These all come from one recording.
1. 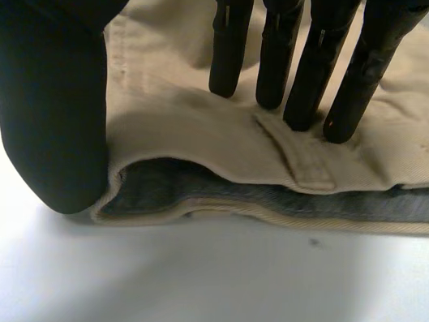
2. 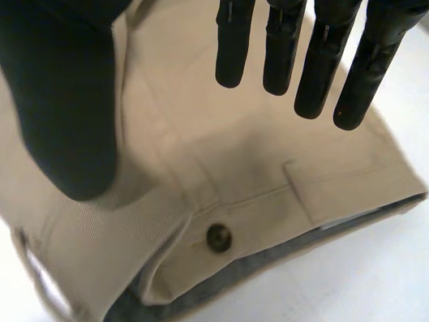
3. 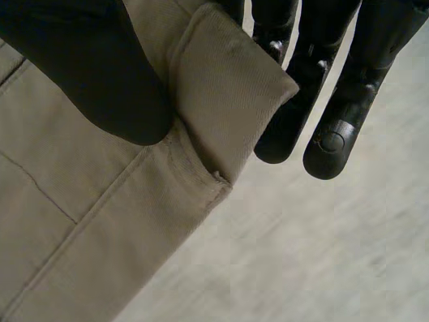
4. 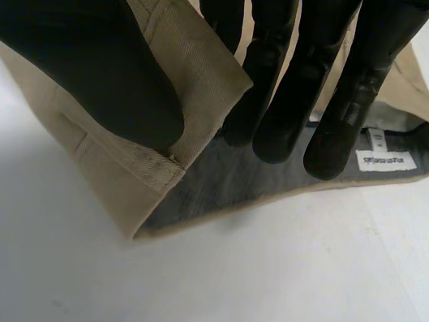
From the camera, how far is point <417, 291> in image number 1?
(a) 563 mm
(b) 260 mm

b

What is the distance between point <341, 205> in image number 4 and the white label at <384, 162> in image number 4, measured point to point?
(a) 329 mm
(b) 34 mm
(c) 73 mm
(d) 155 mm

c

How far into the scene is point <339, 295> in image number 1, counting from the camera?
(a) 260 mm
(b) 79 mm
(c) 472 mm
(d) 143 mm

a

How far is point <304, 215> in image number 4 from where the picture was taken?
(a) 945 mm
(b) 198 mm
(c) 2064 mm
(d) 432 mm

b

